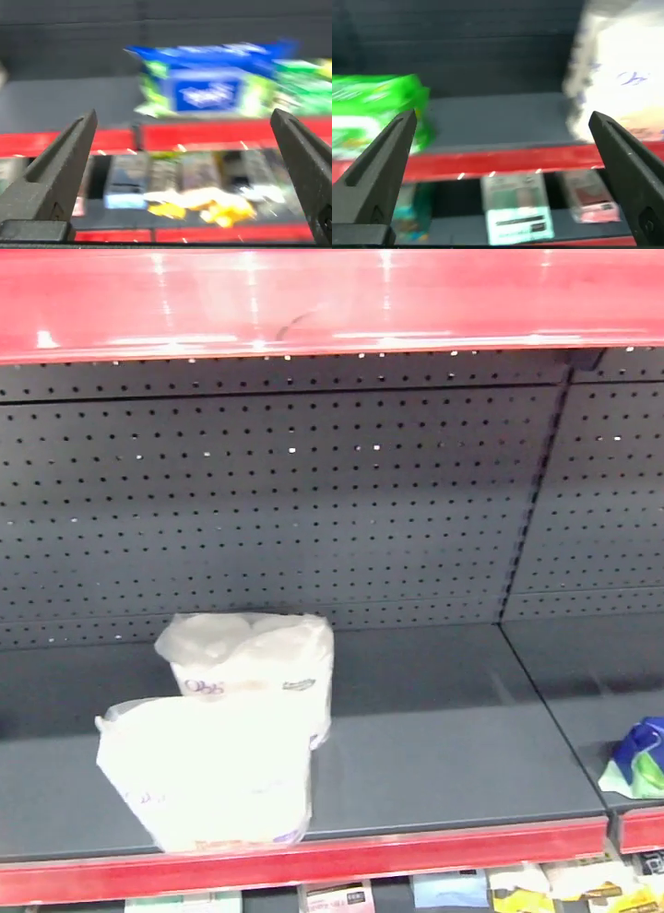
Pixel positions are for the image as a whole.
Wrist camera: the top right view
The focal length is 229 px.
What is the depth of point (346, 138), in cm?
28.9
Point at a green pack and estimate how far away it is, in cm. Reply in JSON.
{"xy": [342, 118], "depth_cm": 26.9}
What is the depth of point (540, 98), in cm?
43.1
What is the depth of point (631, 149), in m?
0.10
